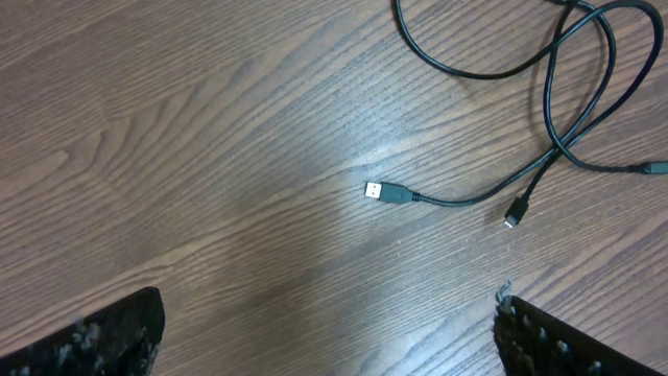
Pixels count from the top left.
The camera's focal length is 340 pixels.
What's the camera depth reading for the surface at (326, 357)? 305 mm
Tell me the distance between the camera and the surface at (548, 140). 300 mm
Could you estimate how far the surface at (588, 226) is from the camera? 302 mm
